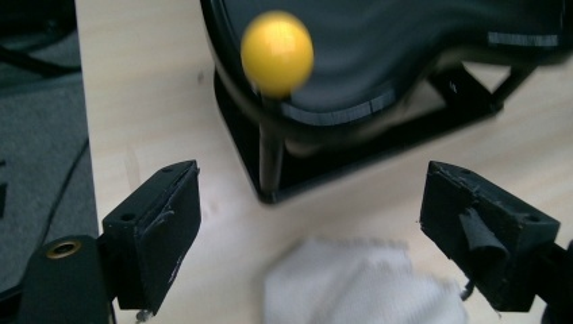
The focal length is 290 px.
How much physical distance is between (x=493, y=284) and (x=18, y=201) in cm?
116.8

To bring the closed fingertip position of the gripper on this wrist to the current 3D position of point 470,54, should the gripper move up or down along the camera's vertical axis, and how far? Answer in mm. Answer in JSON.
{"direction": "up", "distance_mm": 76}

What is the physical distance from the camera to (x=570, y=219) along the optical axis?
0.248m

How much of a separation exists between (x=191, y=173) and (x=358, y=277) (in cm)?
16.6

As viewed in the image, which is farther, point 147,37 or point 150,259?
point 147,37

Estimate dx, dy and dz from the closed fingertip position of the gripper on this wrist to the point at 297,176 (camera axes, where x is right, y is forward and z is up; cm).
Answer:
(0.0, 13.0, -0.4)

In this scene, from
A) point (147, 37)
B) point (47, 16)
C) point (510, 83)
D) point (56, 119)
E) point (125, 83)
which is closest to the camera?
point (510, 83)

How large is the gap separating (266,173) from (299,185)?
0.128ft

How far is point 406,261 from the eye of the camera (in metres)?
0.219

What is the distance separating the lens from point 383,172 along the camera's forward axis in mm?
260

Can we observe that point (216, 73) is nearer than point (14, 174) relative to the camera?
Yes

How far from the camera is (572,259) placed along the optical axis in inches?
2.34

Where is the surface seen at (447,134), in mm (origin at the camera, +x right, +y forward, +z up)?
(157, 284, 27)

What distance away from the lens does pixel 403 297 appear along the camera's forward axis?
205 mm

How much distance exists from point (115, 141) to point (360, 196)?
0.219 m

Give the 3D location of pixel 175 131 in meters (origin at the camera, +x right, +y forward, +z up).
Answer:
(-0.102, 0.269, 0.028)

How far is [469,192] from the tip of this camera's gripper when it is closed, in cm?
5.4

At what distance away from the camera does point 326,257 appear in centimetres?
21.6

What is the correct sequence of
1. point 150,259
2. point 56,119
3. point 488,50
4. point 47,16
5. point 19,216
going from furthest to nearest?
point 47,16 → point 56,119 → point 19,216 → point 488,50 → point 150,259

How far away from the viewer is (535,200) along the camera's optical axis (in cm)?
25.5

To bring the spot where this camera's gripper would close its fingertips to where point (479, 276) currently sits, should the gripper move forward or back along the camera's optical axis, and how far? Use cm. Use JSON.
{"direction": "back", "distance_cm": 4.1}

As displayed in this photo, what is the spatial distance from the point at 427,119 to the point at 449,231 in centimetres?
23.2

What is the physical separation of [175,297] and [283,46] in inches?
6.86

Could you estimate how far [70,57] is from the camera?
47.38 inches

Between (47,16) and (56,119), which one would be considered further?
(47,16)

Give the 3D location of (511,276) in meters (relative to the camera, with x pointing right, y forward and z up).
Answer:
(0.050, 0.064, -0.025)

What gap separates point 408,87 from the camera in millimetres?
164
